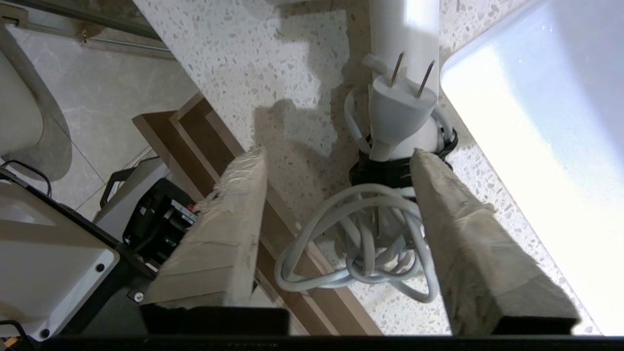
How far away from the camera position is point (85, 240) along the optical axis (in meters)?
0.41

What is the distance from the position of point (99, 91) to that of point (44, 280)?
0.99 metres

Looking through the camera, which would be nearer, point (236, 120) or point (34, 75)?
point (236, 120)

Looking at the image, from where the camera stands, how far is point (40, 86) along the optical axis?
44.46 inches

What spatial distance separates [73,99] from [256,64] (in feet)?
4.01

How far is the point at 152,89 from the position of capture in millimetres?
1113

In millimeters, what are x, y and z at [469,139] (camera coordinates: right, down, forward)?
(103, -25, 207)

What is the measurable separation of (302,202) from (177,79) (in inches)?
40.52

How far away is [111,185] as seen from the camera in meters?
0.93

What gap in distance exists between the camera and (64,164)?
1.15 m

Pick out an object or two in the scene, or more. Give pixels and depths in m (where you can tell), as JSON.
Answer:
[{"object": "black band", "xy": [385, 170]}, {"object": "plug", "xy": [397, 105], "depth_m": 0.143}, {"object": "sink basin", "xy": [536, 121]}, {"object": "coiled cord", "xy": [360, 243]}]

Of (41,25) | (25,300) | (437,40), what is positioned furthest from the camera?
(41,25)

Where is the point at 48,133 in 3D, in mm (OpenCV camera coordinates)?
(-952, -160, 1148)

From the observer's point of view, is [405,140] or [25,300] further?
[25,300]

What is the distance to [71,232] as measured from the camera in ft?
1.33

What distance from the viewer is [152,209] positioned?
916 millimetres

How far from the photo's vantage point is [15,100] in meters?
1.09

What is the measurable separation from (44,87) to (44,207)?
0.99 metres
